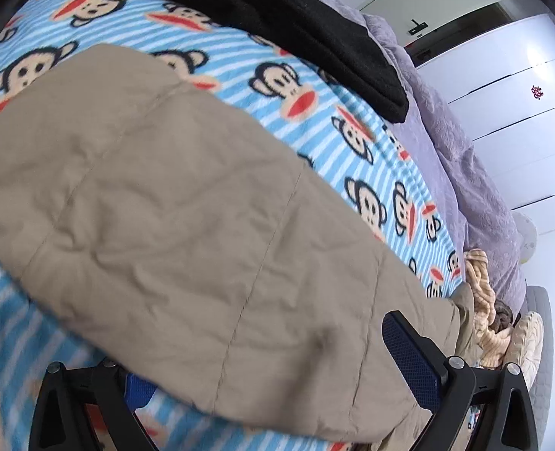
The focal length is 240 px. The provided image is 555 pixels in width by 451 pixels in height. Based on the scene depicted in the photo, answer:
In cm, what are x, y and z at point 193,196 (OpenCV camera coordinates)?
(-3.9, -1.4, 10.6)

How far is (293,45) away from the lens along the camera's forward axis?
0.225 metres

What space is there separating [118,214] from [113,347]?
0.055 metres

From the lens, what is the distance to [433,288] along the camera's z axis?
318 mm

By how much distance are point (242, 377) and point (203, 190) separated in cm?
9.2

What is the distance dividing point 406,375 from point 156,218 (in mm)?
128

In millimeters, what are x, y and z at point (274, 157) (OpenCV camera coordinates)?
(-2, -41, 139)

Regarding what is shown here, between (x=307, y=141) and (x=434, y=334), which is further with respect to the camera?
(x=434, y=334)

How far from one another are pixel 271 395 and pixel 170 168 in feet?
0.407

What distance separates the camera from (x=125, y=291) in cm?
7.7

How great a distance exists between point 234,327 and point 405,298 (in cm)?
16.3

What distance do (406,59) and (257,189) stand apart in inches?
31.34

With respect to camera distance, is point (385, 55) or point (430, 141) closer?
point (385, 55)

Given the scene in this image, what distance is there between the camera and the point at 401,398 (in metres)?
0.149

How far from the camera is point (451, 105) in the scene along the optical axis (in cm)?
136.8

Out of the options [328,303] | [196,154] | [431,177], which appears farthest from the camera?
[431,177]

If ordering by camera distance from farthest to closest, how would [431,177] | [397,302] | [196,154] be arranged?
1. [431,177]
2. [397,302]
3. [196,154]

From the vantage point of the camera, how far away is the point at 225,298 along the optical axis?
103 millimetres

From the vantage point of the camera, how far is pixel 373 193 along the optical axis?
0.236 meters

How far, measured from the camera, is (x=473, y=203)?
2.008ft

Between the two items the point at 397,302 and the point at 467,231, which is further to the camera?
the point at 467,231

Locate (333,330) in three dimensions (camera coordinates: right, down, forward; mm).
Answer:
(34, 63, 130)

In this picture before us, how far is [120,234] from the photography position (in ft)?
0.271
